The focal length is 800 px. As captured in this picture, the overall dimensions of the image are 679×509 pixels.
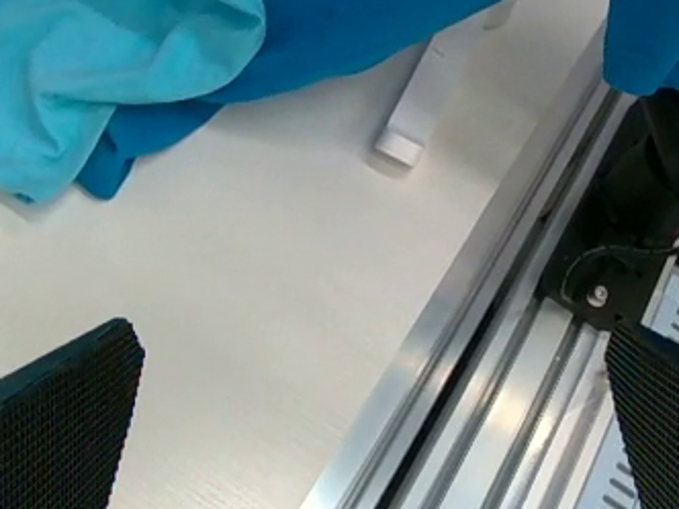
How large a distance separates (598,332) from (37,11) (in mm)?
397

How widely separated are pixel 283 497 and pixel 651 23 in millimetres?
305

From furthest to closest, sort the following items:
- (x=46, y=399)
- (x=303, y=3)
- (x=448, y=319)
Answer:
(x=448, y=319)
(x=303, y=3)
(x=46, y=399)

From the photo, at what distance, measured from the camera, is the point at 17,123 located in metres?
0.463

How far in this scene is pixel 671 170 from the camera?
451mm

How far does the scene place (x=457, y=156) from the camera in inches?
21.35

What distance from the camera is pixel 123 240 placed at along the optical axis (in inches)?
18.15

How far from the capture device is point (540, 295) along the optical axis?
0.509 m

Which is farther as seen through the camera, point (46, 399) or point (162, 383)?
point (162, 383)

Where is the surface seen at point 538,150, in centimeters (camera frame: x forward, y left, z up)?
(56.3, -14.3, 7.5)

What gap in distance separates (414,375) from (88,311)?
0.185 m

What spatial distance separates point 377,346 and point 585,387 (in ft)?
0.441

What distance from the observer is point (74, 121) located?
1.515 feet

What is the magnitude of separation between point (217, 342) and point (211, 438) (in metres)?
0.053

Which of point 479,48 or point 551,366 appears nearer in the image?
point 551,366

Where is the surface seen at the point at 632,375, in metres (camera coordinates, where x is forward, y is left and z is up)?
(0.133, -0.050, -0.021)

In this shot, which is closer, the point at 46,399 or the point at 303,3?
the point at 46,399

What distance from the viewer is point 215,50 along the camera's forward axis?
1.487 feet

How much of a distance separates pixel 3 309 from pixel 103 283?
5.2 centimetres

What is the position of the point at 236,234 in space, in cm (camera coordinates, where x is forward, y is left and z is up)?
(47.9, 6.1, 1.2)

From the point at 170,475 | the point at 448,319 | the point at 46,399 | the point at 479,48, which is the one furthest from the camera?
the point at 479,48

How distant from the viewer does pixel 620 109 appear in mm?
599

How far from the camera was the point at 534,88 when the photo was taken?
23.10 inches
